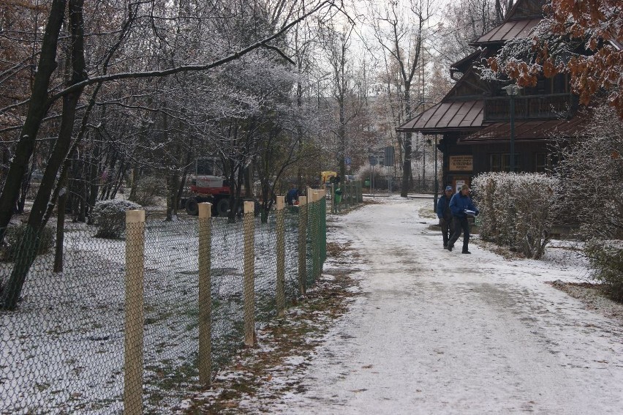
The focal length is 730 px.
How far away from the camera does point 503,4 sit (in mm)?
44125

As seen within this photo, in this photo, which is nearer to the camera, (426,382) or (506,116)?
(426,382)

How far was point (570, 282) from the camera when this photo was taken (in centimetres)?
1343

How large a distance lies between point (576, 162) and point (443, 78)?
59.1 metres

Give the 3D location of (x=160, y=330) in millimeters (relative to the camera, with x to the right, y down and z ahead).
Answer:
(-1693, 1378, 8188)

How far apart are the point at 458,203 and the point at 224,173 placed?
13.4 m

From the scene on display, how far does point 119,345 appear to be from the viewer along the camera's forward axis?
303 inches

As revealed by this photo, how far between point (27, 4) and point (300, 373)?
7229 mm

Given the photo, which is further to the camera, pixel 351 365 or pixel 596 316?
pixel 596 316

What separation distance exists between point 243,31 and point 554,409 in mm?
7885

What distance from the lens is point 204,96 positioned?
15.5 metres

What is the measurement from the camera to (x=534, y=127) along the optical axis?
27.5 metres

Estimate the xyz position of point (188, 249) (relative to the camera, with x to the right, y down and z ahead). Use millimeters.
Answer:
(-1055, 363, 6254)

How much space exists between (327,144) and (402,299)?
131ft

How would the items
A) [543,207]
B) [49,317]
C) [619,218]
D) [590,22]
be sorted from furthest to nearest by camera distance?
[543,207], [619,218], [590,22], [49,317]

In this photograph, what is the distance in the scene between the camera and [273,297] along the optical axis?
1116cm

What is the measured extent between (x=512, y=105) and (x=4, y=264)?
21015 mm

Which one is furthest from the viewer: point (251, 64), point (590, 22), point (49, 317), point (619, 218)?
point (251, 64)

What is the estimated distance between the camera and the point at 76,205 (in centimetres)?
2297

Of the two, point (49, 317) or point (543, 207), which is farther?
point (543, 207)

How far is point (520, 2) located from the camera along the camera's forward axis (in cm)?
3081

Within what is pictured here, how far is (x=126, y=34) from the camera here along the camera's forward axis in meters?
10.8

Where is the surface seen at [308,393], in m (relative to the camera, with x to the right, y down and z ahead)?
(-0.03, 1.60, 6.27)
